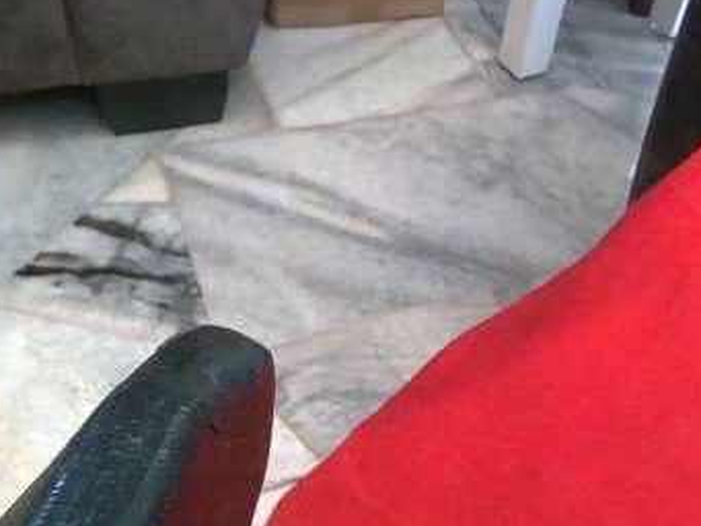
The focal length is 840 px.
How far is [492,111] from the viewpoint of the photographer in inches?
39.50

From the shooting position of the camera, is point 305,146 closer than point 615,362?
No

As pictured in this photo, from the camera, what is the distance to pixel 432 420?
16.24 inches

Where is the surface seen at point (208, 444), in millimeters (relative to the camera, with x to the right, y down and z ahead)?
(-13, 17, 78)

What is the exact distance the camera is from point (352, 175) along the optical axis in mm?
914

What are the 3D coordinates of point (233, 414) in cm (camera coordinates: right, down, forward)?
(-1.2, 1.6, 8.9)

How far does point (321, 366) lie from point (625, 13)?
0.74 metres

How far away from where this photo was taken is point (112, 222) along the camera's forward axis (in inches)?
33.48

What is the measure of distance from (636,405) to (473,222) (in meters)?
0.56

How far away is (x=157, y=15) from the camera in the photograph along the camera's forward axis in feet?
2.70

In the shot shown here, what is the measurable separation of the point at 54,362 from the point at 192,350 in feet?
2.27

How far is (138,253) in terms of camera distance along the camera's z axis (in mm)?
827

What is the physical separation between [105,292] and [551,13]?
23.77 inches

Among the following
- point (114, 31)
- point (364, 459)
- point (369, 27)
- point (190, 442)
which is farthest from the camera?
point (369, 27)

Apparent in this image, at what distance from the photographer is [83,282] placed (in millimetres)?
801

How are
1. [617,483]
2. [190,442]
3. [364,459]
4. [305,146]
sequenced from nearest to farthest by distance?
[190,442] < [617,483] < [364,459] < [305,146]

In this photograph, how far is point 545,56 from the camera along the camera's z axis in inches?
40.91

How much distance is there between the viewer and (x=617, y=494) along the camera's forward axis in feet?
1.06

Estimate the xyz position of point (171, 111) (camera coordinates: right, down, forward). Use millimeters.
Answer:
(-188, -160, 925)

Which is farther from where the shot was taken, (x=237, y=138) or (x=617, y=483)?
(x=237, y=138)

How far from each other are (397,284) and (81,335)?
0.29 meters

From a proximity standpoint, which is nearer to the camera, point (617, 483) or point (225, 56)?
point (617, 483)

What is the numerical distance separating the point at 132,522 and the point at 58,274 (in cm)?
78.2
